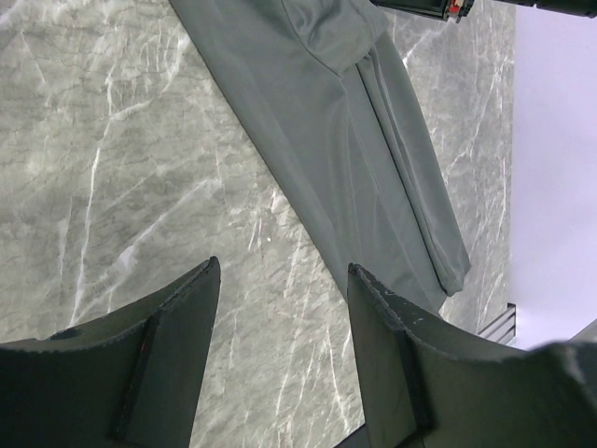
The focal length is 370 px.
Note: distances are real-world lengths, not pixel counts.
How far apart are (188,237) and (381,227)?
9.55 inches

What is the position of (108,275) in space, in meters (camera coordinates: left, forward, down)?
(0.126, 0.243, 0.033)

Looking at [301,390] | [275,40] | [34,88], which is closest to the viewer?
[34,88]

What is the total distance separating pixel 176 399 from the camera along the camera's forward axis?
0.100 meters

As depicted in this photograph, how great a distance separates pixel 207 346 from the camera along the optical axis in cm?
13.2

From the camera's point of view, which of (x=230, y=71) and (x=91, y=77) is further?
(x=230, y=71)

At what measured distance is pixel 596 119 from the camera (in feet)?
2.017

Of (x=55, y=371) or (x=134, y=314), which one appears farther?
(x=134, y=314)

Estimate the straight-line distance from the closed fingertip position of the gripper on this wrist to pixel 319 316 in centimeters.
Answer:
24.4

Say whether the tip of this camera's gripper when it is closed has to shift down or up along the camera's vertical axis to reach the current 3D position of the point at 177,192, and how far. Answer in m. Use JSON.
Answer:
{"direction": "up", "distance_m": 0.043}

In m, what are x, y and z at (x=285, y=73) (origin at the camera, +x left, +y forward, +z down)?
(0.010, 0.324, -0.136)

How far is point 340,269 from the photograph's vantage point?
1.285ft

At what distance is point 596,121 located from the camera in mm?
615

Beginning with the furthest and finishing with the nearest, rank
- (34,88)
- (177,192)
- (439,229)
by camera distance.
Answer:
(439,229)
(177,192)
(34,88)

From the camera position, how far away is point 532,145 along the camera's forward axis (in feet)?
2.248

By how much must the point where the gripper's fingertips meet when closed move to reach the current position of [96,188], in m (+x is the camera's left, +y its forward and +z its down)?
(0.124, 0.085, -0.042)

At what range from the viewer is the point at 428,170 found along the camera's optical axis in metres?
0.493

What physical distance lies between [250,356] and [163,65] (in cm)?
24.5

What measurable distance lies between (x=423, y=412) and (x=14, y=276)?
0.238 metres

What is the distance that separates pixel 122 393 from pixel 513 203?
80.6 centimetres

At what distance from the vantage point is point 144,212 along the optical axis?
0.255 m

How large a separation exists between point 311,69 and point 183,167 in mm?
159

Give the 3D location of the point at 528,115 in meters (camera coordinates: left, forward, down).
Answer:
(-0.436, 0.682, -0.210)

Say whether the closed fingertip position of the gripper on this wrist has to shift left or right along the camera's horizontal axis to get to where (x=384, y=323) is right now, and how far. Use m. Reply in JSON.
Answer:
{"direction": "right", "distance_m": 0.027}

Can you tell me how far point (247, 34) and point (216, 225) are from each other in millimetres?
157

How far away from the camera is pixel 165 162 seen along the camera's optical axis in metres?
0.262

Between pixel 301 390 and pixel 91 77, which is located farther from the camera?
pixel 301 390
